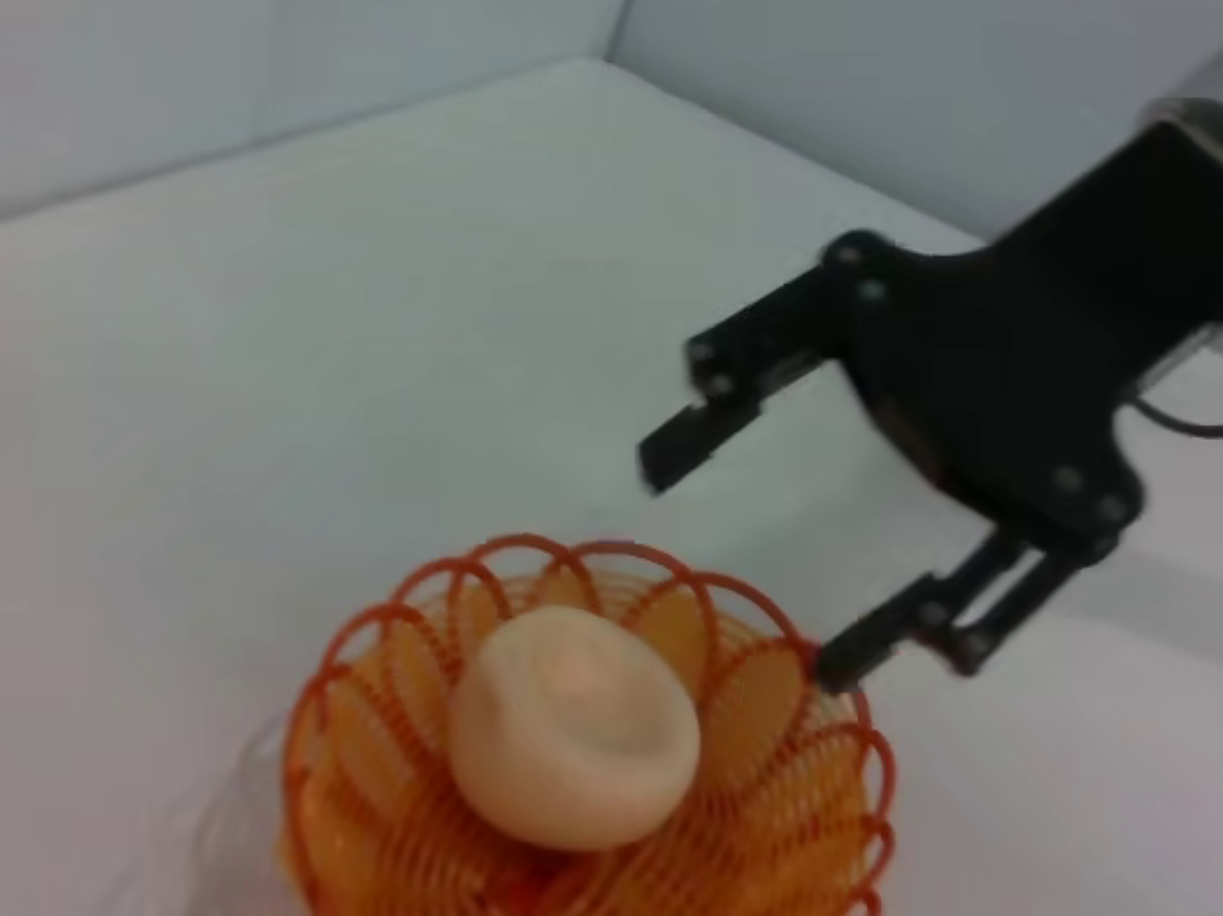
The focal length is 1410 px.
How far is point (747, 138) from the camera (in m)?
0.92
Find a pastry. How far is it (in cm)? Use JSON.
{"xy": [573, 726], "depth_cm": 33.3}
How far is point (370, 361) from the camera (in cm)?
54.4
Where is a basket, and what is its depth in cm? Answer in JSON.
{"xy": [838, 803], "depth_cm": 35.9}
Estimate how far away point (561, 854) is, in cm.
34.5
